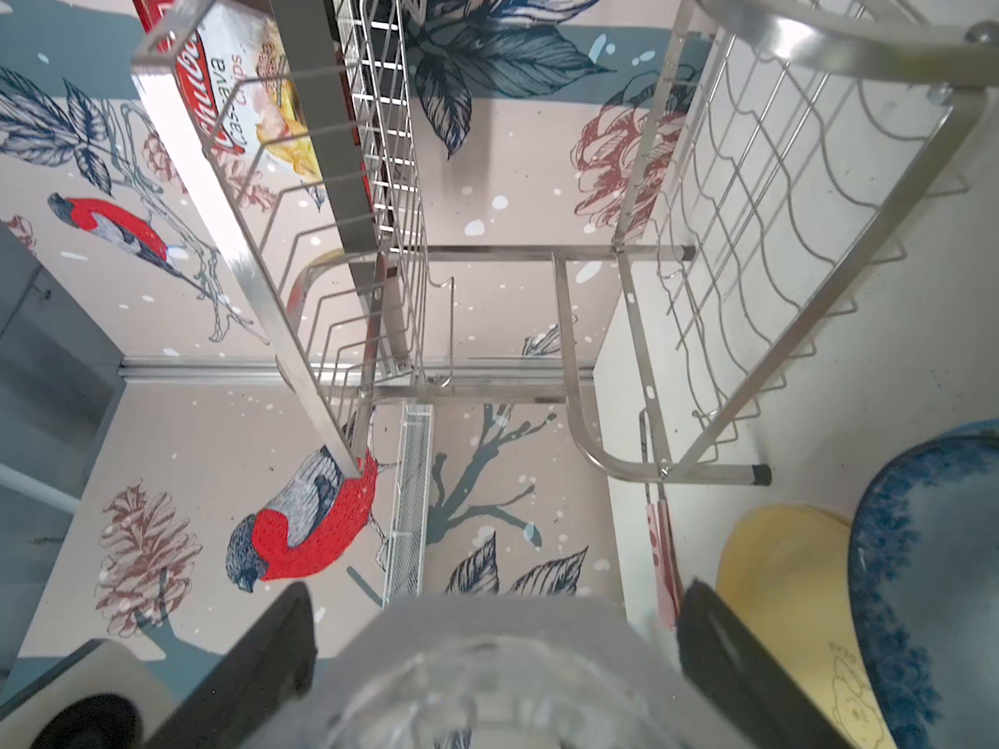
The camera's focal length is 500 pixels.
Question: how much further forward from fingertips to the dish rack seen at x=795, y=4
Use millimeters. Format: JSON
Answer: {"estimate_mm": 119}

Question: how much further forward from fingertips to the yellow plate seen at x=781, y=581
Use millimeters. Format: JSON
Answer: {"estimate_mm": 153}

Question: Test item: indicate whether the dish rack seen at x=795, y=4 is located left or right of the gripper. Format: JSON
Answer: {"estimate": "right"}

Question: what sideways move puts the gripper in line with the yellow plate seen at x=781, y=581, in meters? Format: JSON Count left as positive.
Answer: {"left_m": -0.183}

